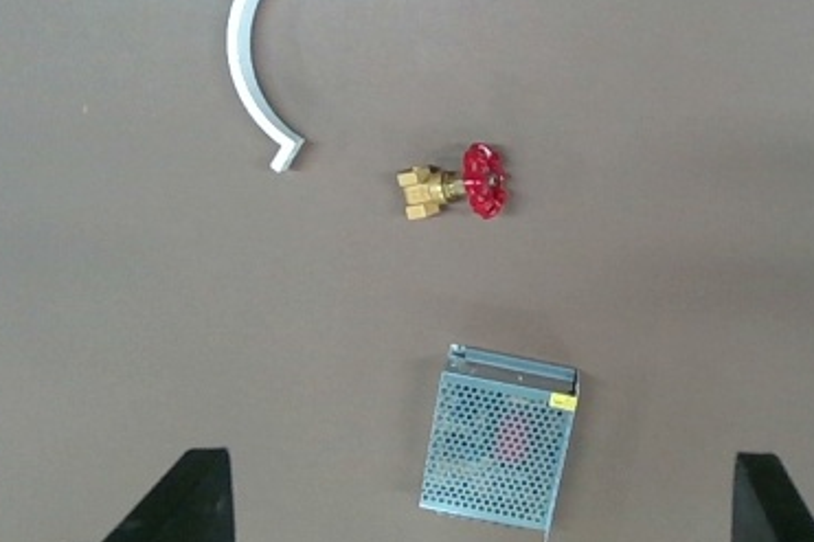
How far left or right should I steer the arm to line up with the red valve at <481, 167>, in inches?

left by 1.1

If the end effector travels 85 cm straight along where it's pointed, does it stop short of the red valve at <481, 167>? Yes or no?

no

